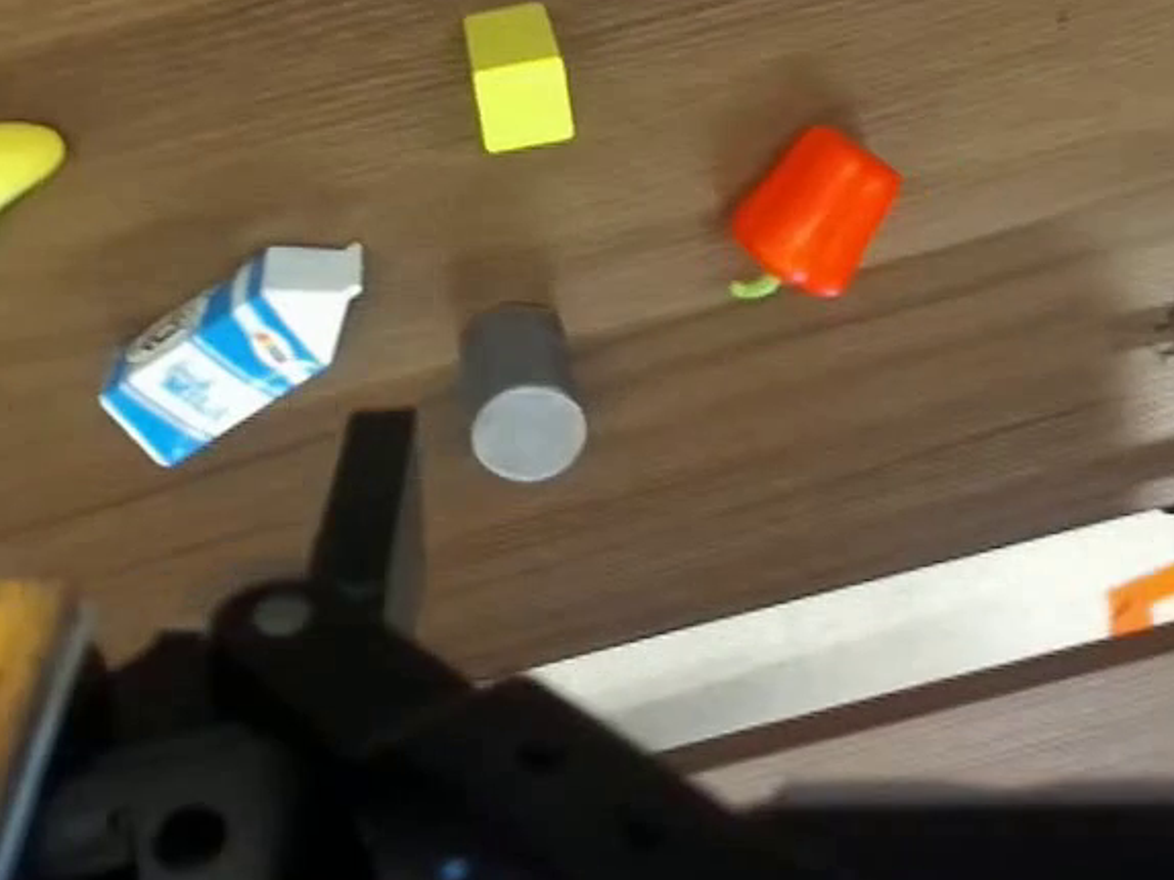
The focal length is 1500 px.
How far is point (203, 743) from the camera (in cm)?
11.2
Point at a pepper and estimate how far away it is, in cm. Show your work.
Pixel: (804, 217)
Edges: (771, 274), (864, 147)
Size in the image = √((864 − 771)² + (274 − 147)²) = 157 px
Actual size ≈ 5.8 cm
Distance from the camera = focal length × actual size / size in the image = 1500 × 5.8 / 157 = 55.4 cm
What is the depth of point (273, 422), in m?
0.617
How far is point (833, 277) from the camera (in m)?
0.569
